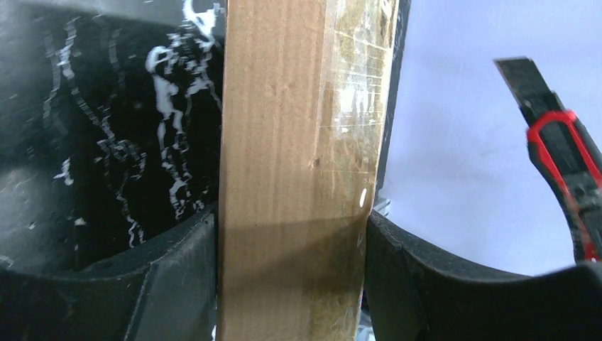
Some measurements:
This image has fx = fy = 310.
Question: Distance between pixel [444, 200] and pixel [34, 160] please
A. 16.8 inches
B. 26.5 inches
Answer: B

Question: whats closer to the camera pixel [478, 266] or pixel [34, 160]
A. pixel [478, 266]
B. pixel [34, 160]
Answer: A

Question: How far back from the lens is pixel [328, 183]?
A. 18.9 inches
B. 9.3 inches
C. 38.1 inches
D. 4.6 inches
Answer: D

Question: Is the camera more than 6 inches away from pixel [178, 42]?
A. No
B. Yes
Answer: B

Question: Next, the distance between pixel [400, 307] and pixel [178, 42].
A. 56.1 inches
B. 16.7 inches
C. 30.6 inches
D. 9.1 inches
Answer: D

